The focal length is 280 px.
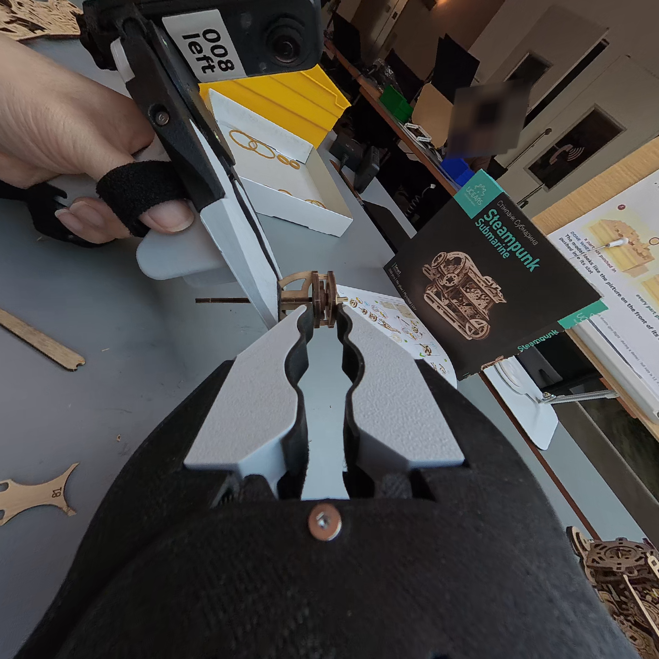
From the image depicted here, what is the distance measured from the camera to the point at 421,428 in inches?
2.81

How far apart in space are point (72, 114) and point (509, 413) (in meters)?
0.522

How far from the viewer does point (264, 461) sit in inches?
2.62

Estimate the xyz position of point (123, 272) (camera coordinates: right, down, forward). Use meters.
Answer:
(-0.144, -0.040, 0.193)

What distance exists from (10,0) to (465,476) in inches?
20.88

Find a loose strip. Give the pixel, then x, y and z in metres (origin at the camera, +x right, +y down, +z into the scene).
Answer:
(43,346), at (-0.150, 0.009, 0.145)

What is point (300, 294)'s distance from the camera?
0.154 metres

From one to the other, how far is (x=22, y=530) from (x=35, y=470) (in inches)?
0.88

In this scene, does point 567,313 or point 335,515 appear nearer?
point 335,515

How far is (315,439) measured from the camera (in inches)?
8.13

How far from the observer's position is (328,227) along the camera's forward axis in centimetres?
38.1

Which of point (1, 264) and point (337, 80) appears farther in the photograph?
point (337, 80)

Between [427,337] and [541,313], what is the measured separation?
0.398ft

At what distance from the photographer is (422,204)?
1.753 m

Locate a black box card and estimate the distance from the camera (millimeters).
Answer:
(492, 278), 322 millimeters

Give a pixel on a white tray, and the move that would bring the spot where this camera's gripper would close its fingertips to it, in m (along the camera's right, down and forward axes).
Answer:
(331, 221), offset (0.005, -0.132, 0.218)

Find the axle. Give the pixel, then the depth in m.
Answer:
[221, 300], 0.174 m

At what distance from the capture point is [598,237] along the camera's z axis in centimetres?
34.3

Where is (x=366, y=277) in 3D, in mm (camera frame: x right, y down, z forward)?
(52, -73, 388)

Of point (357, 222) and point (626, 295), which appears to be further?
point (357, 222)

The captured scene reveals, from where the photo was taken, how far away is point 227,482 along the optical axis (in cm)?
6.0
